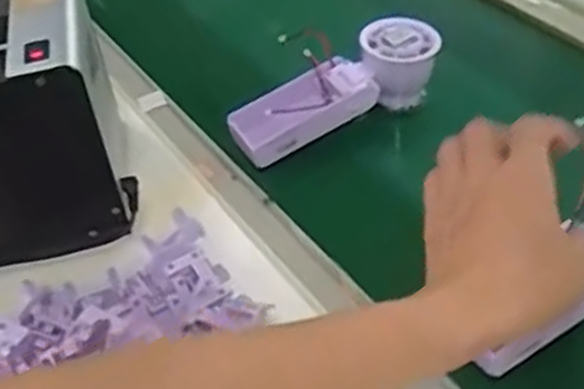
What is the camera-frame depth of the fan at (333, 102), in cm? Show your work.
Edge pixels: (245, 155), (440, 35)
Actual span parallel to the image plane ~ 17.2 cm
Span in pixels = sqrt((440 - 245)**2 + (155 - 35)**2) = 229 px
Focal length ~ 840 px
Distance from the camera = focal length * actual span / span in pixels = 840 * 17.2 / 229 = 63.1 cm
